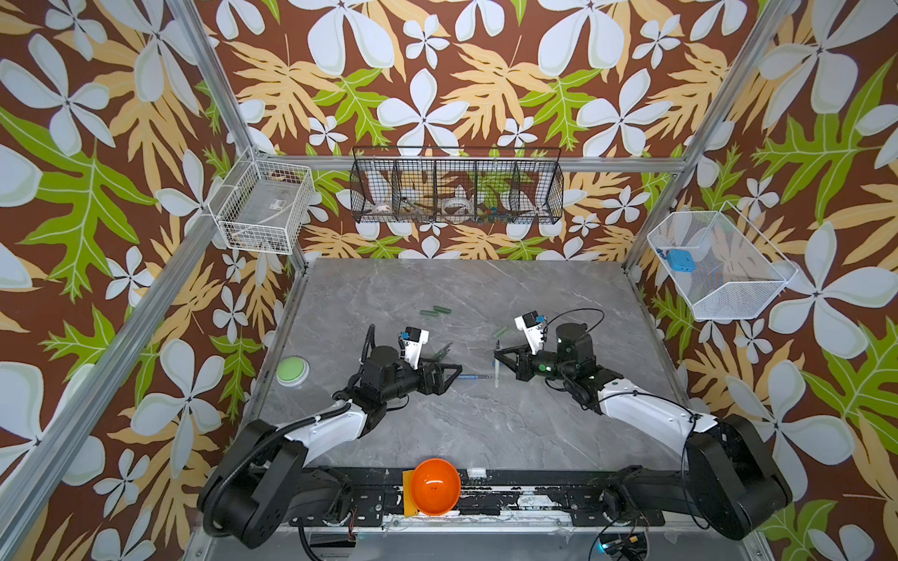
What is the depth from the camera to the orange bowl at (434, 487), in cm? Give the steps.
Real size ≈ 11.2 cm
Edge pixels: (415, 506), (454, 468)
Apparent size = √((454 - 415)² + (506 - 468)²) = 54 px
Focal length ≈ 340 px
Distance = focal length × real size / apparent size = 340 × 11.2 / 54 = 70.5 cm
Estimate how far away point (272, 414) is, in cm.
89.5
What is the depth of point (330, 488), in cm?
61.7
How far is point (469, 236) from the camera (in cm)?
117.0
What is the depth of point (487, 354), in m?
1.01
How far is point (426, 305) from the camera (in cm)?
111.9
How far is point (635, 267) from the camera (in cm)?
123.7
